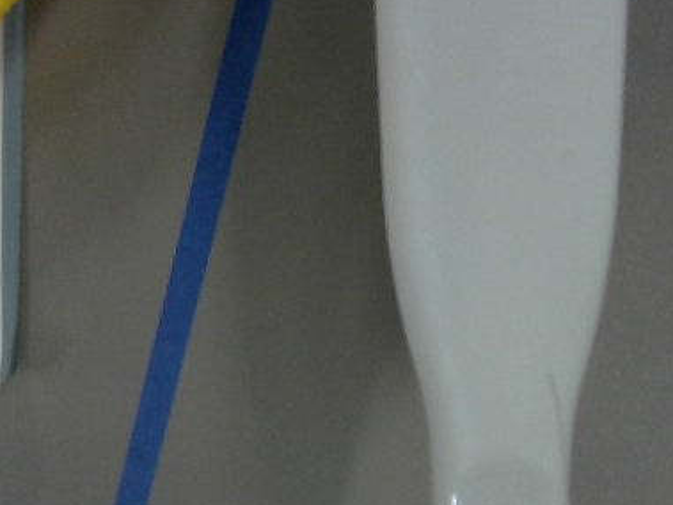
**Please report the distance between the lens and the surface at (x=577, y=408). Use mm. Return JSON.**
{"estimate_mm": 237}

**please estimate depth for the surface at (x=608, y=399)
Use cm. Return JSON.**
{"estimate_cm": 23.5}

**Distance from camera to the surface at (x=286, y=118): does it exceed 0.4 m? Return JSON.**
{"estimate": false}

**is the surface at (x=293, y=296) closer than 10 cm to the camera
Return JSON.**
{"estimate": false}

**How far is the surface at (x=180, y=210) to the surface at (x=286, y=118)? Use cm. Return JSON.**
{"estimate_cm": 4.1}

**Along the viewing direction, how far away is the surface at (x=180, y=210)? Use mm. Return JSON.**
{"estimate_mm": 244}

